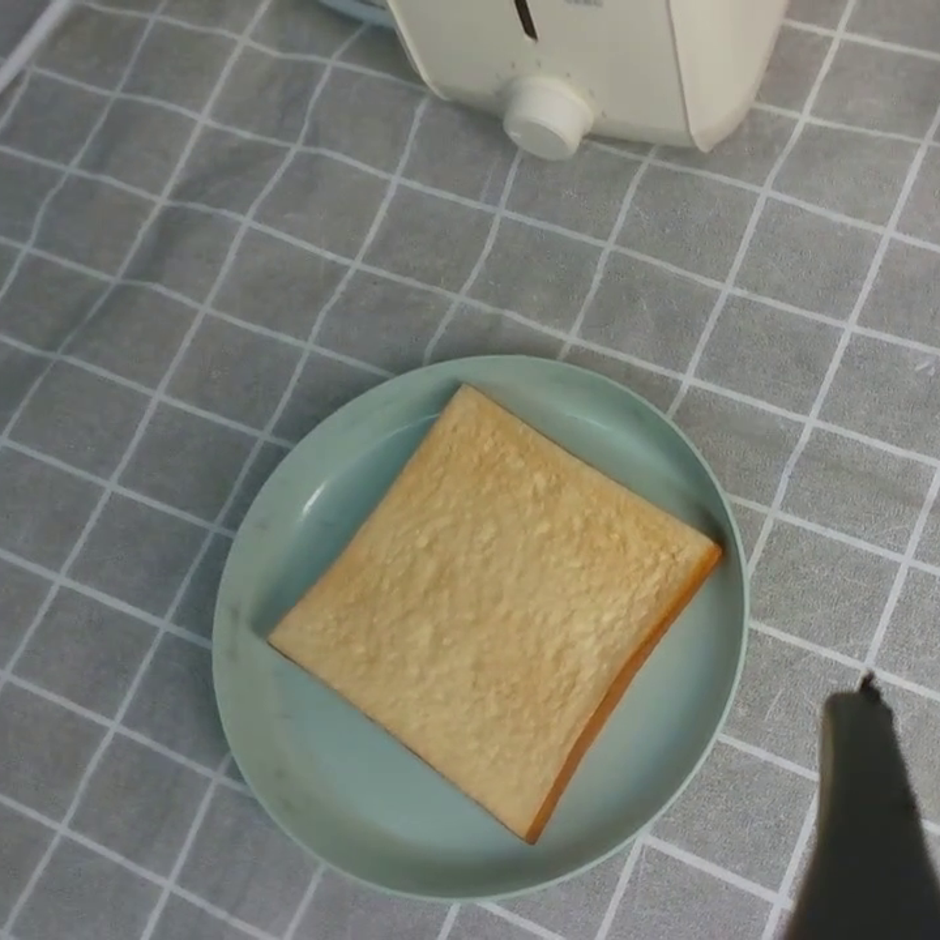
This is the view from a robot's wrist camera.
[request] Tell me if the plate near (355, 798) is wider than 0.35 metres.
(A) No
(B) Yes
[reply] A
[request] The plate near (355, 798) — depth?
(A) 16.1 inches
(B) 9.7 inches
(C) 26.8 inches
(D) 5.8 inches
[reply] A
